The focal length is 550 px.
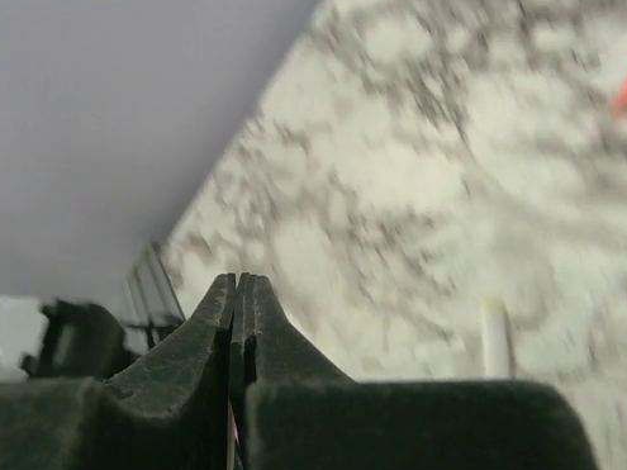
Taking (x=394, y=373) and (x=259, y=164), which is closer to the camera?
(x=394, y=373)

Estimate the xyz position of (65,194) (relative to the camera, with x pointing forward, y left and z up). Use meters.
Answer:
(0.680, 0.319, 0.052)

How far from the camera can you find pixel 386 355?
36.1 cm

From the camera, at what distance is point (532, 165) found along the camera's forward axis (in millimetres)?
343

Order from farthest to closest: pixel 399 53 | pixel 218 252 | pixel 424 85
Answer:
pixel 218 252, pixel 399 53, pixel 424 85

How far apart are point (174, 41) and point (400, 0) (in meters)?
0.287

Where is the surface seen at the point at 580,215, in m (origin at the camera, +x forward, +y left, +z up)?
(0.305, -0.142, 0.010)

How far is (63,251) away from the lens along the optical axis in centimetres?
70.5

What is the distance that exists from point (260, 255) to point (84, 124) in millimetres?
307

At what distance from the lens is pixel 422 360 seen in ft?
1.113

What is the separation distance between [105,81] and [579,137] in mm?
538

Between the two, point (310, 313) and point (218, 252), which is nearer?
point (310, 313)

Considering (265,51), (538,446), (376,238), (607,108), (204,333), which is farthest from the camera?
(265,51)

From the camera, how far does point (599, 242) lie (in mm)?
290

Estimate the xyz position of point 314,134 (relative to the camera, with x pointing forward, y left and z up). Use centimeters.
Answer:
(55.8, 0.0, 10.2)

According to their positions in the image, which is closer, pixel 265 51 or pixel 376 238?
pixel 376 238

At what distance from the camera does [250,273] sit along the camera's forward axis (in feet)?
1.751

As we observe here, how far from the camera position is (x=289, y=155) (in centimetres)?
58.0

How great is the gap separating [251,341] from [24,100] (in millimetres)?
647

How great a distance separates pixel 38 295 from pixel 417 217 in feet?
1.825

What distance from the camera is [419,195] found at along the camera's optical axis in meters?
0.405

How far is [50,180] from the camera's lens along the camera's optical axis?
66.5 centimetres

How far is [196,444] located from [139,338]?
51.8cm
